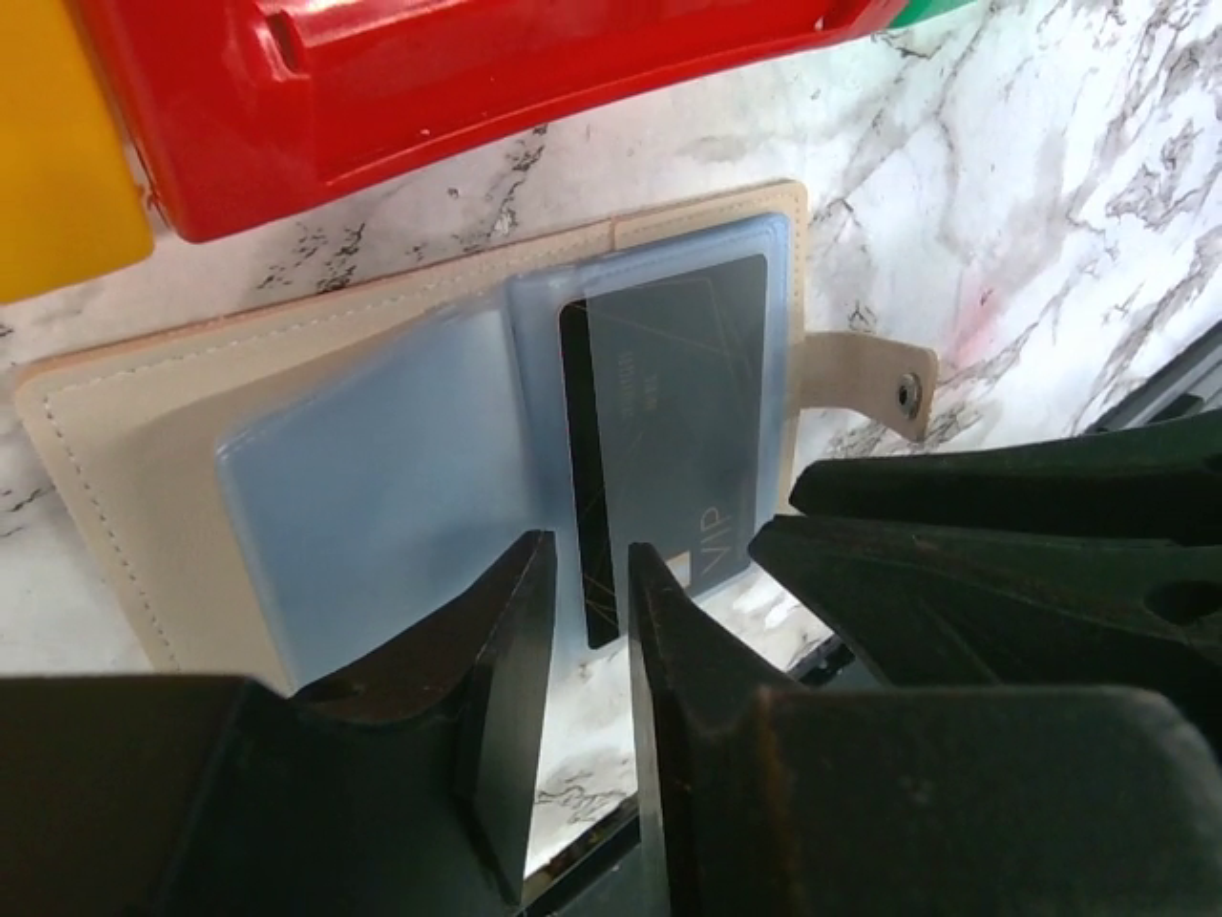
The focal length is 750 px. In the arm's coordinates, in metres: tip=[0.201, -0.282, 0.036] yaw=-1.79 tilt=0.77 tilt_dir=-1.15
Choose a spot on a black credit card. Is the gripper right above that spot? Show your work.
Black credit card: pixel (663, 354)
Going straight down, the gripper lands at: (542, 531)
Offset right in the picture ≈ 0.029 m
Offset up in the picture ≈ 0.034 m
Picture right, in the arm's axes = (cos(yaw), sin(yaw)) = (cos(-1.79), sin(-1.79)) = (-0.217, -0.976)
Picture up, in the arm's axes = (-sin(yaw), cos(yaw)) = (0.976, -0.217)
Move = offset right × picture right + offset up × picture up = 0.029 × (-0.217, -0.976) + 0.034 × (0.976, -0.217) = (0.027, -0.036) m
Target = tip + move = (0.201, -0.282) + (0.027, -0.036) = (0.228, -0.318) m
Distance to move = √(0.027² + (-0.036)²) = 0.045 m
Lined up (within 0.02 m)? 0.045 ≥ 0.02, so no
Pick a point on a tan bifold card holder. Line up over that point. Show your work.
Tan bifold card holder: pixel (287, 478)
Going straight down, the gripper lands at: (542, 531)
Offset right in the picture ≈ -0.046 m
Offset up in the picture ≈ 0.024 m
Picture right, in the arm's axes = (cos(yaw), sin(yaw)) = (cos(-1.79), sin(-1.79)) = (-0.217, -0.976)
Picture up, in the arm's axes = (-sin(yaw), cos(yaw)) = (0.976, -0.217)
Move = offset right × picture right + offset up × picture up = -0.046 × (-0.217, -0.976) + 0.024 × (0.976, -0.217) = (0.033, 0.040) m
Target = tip + move = (0.201, -0.282) + (0.033, 0.040) = (0.234, -0.242) m
Distance to move = √(0.033² + 0.040²) = 0.052 m
Lined up before the move (within 0.02 m)? 0.052 ≥ 0.02, so no
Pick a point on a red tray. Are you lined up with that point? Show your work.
Red tray: pixel (270, 109)
Going straight down, the gripper lands at: (542, 531)
Offset right in the picture ≈ -0.051 m
Offset up in the picture ≈ 0.081 m
Picture right, in the arm's axes = (cos(yaw), sin(yaw)) = (cos(-1.79), sin(-1.79)) = (-0.217, -0.976)
Picture up, in the arm's axes = (-sin(yaw), cos(yaw)) = (0.976, -0.217)
Move = offset right × picture right + offset up × picture up = -0.051 × (-0.217, -0.976) + 0.081 × (0.976, -0.217) = (0.090, 0.032) m
Target = tip + move = (0.201, -0.282) + (0.090, 0.032) = (0.291, -0.250) m
Distance to move = √(0.090² + 0.032²) = 0.096 m
Lined up (within 0.02 m)? 0.096 ≥ 0.02, so no
